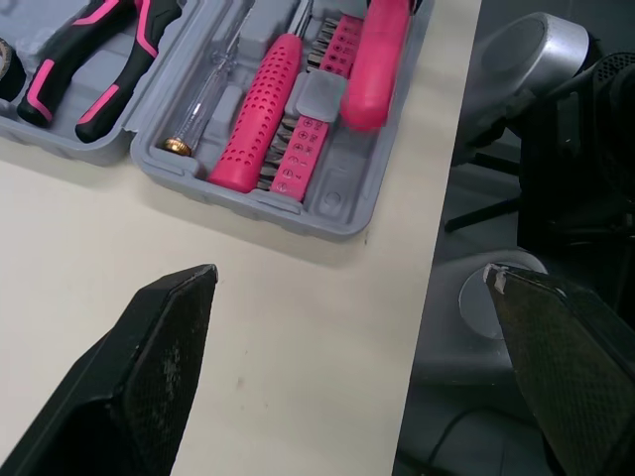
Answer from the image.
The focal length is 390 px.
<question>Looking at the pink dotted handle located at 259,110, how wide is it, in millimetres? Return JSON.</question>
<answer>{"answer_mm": 21}</answer>
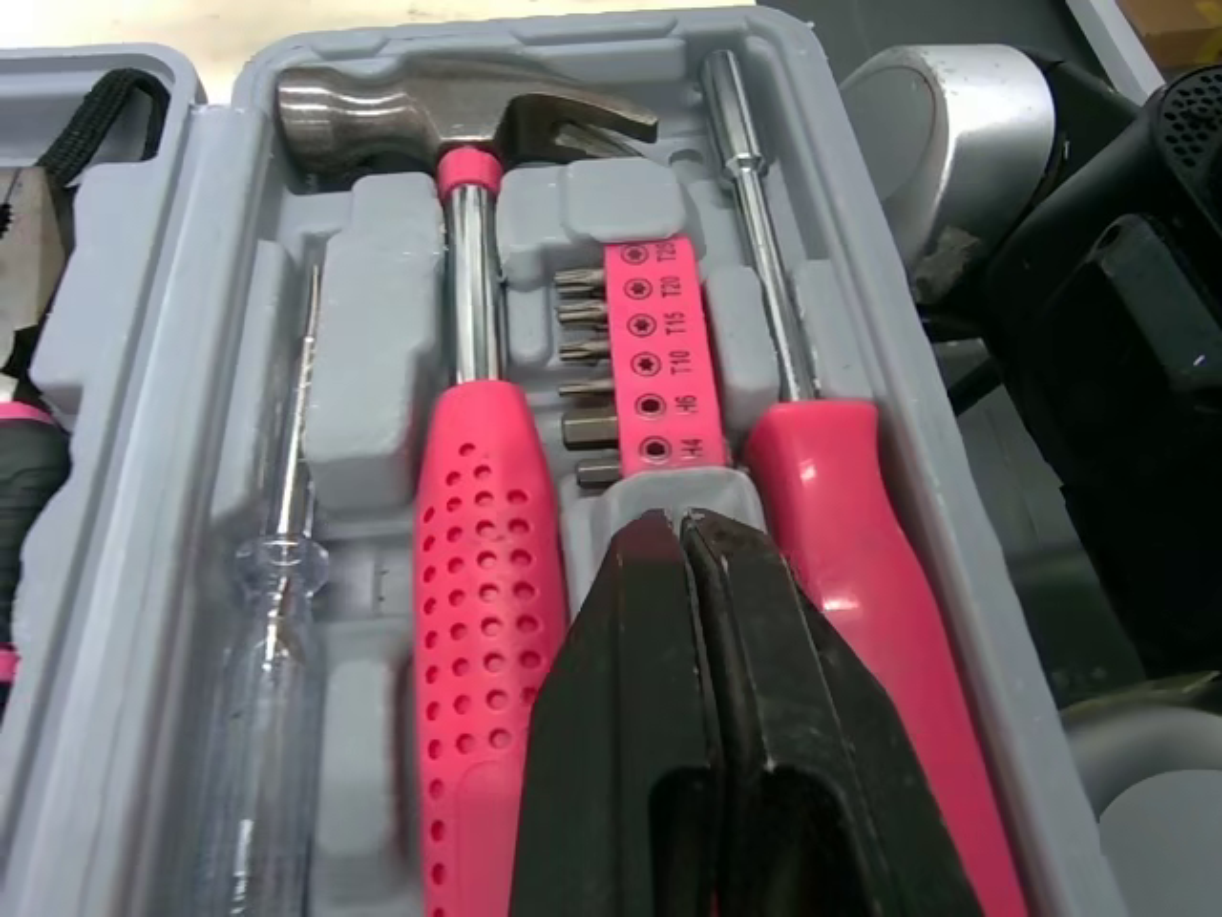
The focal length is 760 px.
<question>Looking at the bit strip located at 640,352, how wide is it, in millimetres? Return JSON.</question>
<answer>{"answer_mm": 15}</answer>
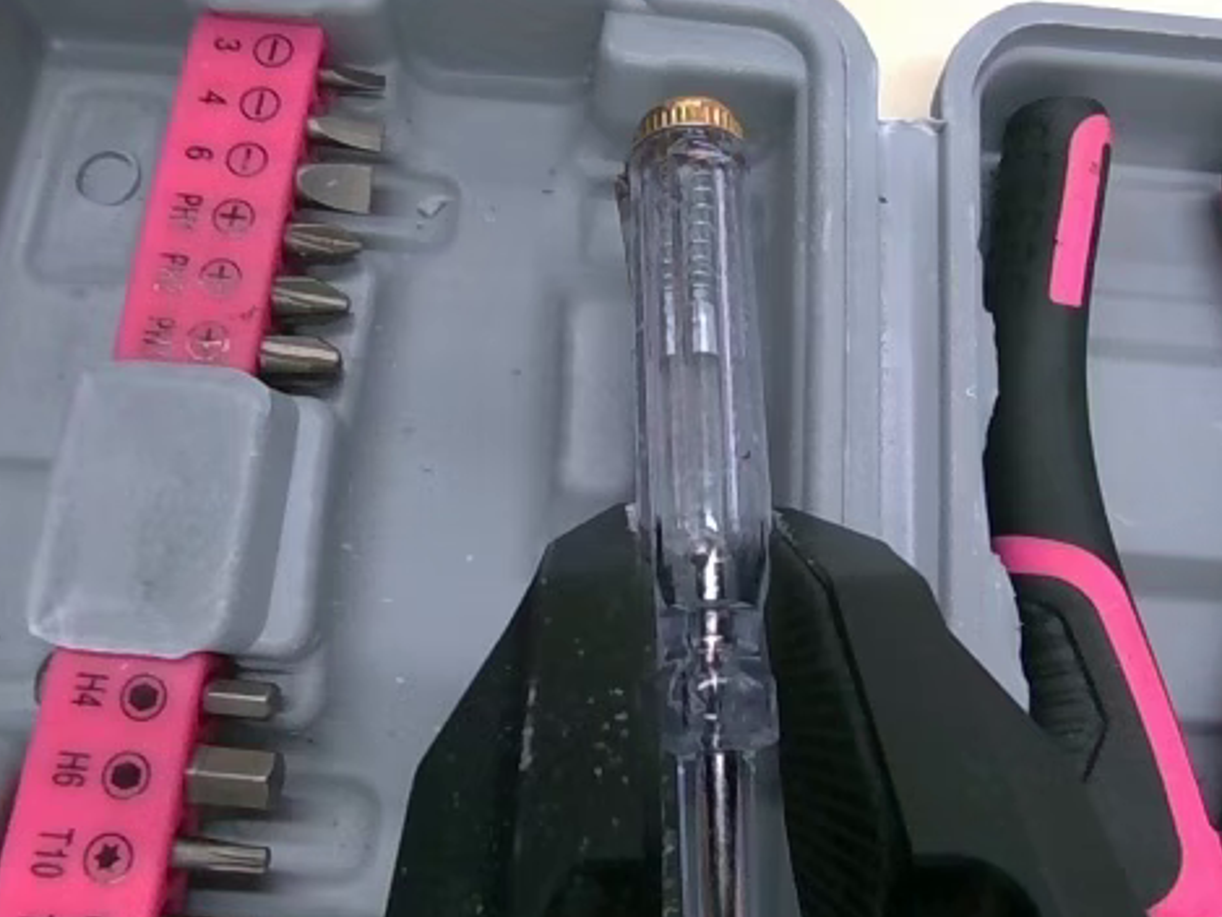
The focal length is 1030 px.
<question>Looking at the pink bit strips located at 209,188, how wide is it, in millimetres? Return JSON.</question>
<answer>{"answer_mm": 16}</answer>
